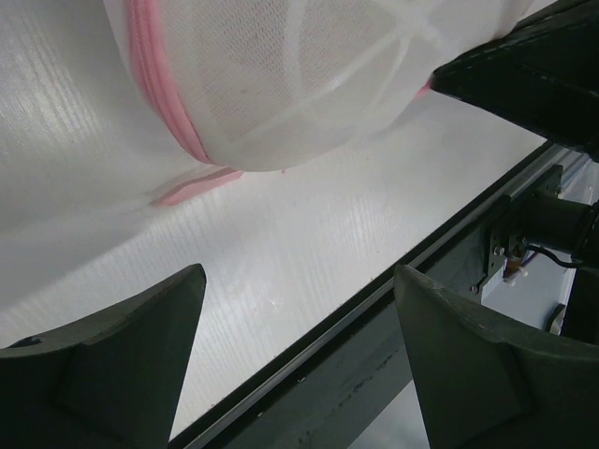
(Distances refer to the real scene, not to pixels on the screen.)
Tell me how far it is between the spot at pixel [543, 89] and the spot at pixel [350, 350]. 230 mm
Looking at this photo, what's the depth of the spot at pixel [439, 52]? 140 mm
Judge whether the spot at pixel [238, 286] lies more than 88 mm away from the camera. yes
